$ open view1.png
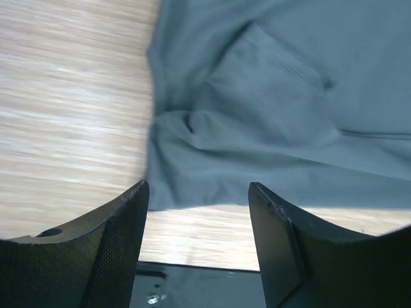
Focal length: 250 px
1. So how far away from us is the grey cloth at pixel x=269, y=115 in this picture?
26.2 cm
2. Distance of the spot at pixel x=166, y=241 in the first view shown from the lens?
31.0 cm
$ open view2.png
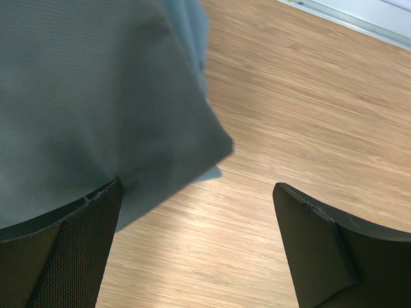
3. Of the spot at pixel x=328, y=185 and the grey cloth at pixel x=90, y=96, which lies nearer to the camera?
the grey cloth at pixel x=90, y=96
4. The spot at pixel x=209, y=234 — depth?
25.4 cm
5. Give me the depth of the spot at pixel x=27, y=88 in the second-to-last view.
23.5 cm
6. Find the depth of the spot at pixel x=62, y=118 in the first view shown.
24.8 cm
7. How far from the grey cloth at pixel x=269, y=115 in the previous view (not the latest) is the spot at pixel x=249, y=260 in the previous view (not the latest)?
19.4 cm
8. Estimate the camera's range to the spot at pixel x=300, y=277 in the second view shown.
11.3 cm
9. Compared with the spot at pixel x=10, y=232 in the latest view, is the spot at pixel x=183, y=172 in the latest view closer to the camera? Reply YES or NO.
NO
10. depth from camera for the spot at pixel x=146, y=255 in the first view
31.5 cm
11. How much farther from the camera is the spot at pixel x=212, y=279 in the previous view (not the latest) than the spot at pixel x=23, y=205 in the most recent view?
19.4 cm
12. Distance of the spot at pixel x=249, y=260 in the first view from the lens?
33.2 cm
